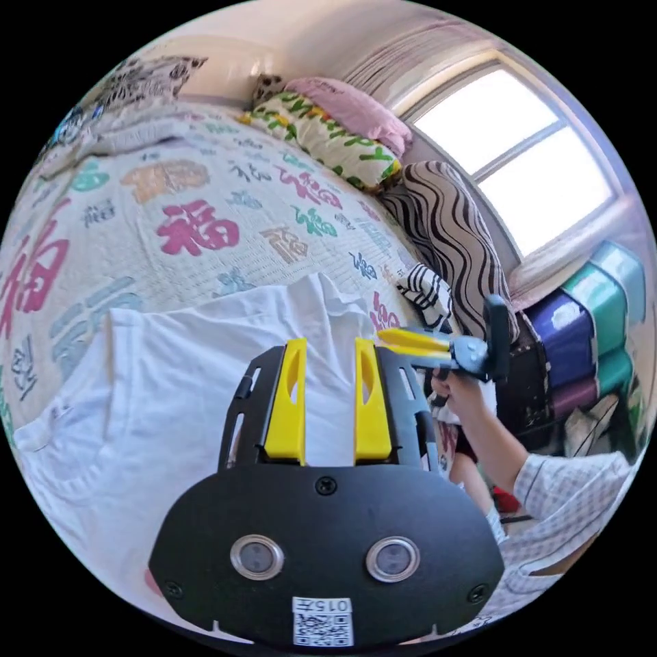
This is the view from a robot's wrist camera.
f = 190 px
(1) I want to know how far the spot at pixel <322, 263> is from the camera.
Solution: About 0.330m
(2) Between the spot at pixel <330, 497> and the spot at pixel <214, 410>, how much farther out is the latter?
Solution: About 0.108m
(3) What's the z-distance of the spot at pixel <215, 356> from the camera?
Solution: About 0.171m
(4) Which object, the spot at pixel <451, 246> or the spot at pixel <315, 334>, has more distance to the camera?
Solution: The spot at pixel <451, 246>
